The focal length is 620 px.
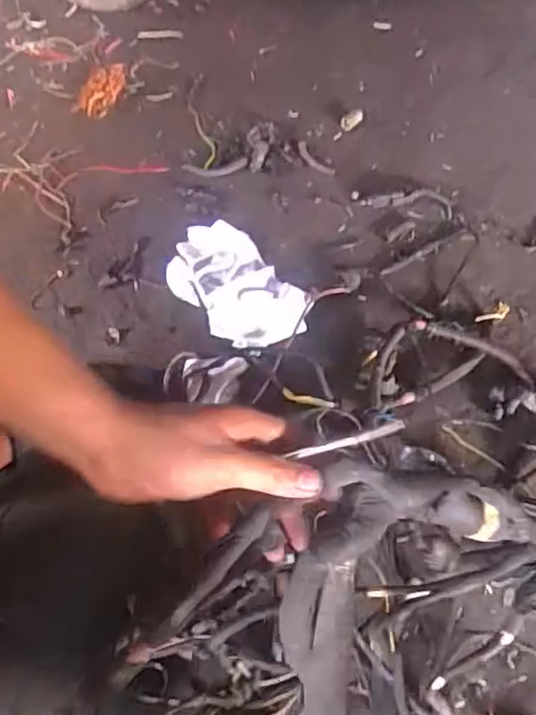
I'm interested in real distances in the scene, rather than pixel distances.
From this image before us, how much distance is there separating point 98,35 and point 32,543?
908 mm

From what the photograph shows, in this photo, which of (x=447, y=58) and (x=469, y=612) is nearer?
(x=469, y=612)

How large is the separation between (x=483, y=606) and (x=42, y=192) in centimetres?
84.6

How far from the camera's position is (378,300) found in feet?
2.979

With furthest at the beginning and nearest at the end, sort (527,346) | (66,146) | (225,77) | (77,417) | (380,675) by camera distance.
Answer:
(225,77)
(66,146)
(527,346)
(380,675)
(77,417)

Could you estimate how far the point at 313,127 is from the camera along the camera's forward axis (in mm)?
1046

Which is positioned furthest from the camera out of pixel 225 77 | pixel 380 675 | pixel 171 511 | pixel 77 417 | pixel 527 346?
pixel 225 77

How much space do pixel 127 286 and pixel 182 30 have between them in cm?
59.0

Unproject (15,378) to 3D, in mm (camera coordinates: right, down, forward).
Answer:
(-141, 12, 344)

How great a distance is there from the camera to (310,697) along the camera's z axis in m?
0.366

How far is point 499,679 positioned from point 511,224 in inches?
26.08

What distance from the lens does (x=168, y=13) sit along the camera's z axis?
1.193m

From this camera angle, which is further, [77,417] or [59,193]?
[59,193]

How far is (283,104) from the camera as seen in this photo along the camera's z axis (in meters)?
1.097

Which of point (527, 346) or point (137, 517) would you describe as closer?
point (137, 517)

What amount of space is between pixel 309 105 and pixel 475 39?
14.54 inches

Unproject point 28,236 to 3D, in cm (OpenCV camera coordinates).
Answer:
(-35.8, -18.0, 92.4)

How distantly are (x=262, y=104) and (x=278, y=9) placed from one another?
390 millimetres

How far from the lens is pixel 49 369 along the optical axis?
339 millimetres

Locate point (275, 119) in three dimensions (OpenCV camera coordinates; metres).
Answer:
(0.011, -0.393, 1.053)

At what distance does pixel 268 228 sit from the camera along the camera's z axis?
96.4 centimetres

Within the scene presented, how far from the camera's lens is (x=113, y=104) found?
1.067 m

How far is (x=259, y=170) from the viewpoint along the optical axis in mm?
1010
